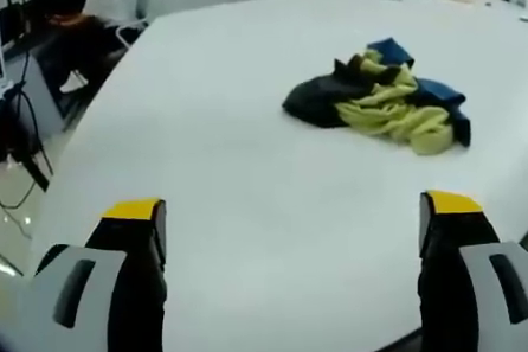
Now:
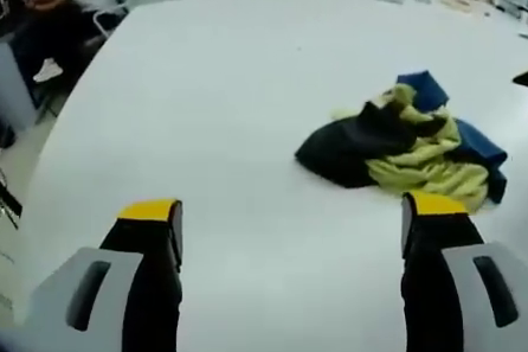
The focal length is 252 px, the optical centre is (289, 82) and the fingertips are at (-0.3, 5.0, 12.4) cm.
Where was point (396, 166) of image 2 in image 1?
[359, 107]
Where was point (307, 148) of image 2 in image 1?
[290, 99]
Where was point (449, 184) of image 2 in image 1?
[409, 121]
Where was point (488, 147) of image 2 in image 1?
[447, 92]
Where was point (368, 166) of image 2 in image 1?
[338, 109]
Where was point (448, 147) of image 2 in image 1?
[405, 91]
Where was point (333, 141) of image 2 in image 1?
[309, 91]
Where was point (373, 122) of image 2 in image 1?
[343, 77]
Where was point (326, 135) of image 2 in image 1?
[304, 88]
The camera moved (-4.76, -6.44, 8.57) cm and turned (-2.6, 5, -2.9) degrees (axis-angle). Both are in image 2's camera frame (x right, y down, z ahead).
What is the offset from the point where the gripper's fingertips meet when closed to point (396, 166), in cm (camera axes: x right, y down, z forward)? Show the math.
Same point in image 1: (359, 107)
Lens distortion: too large to triangulate
Depth ≈ 23.2 cm
Right of the camera ≈ 10.9 cm
Down from the camera ≈ 8.6 cm
From the fingertips = (right, down, depth) − fingertips = (10.9, 8.6, 23.2) − (-0.3, 5.0, 12.4) = (11.2, 3.6, 10.8) cm
Is that point where the fingertips would close? no
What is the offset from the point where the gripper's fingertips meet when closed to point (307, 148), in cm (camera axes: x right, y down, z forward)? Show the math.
Same point in image 1: (290, 99)
Lens distortion: small
Without the rotation = (290, 99) rotated by (2.6, -5, 2.9) degrees = (267, 87)
Disparity in y = 87 − 148 = -61 px
Pixels from centre = 87 − 82 = 5 px
Depth = (focal length × move down − pixels from centre × move ahead) ÷ disparity = (252 × (-6.44) − 5 × 8.57) ÷ (-61) = (-1622.88 − 42.85) ÷ (-61) = -1665.73 ÷ (-61) = 27.3 cm
Right of the camera ≈ 2.0 cm
Down from the camera ≈ 7.3 cm
From the fingertips = (right, down, depth) − fingertips = (2.0, 7.3, 27.3) − (-0.3, 5.0, 12.4) = (2.3, 2.3, 14.9) cm
Is that point where the fingertips would close? no
